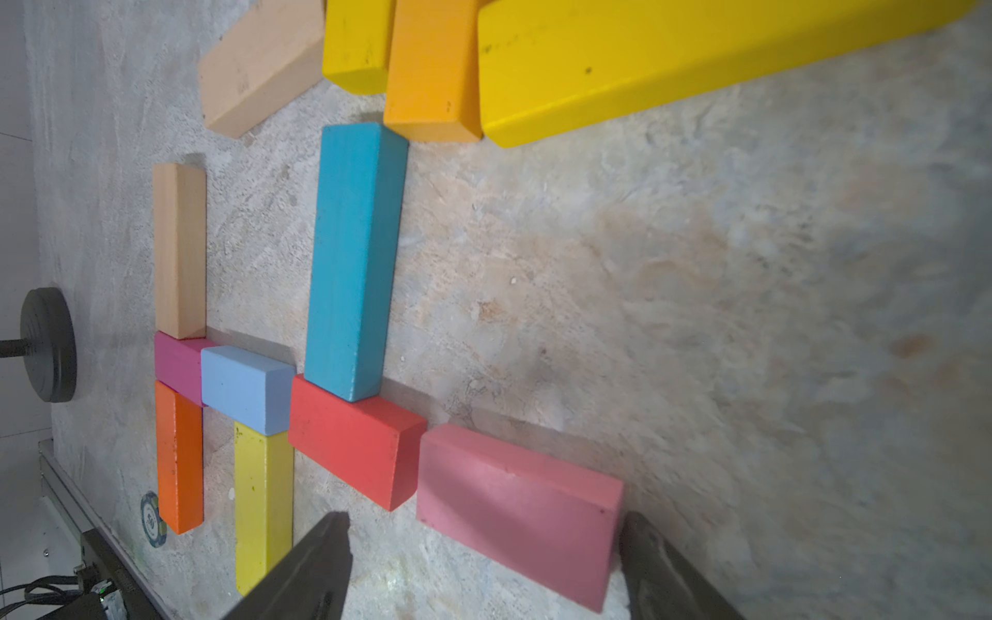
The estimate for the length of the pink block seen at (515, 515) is 6 centimetres.
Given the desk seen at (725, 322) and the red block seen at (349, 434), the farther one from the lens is the red block.
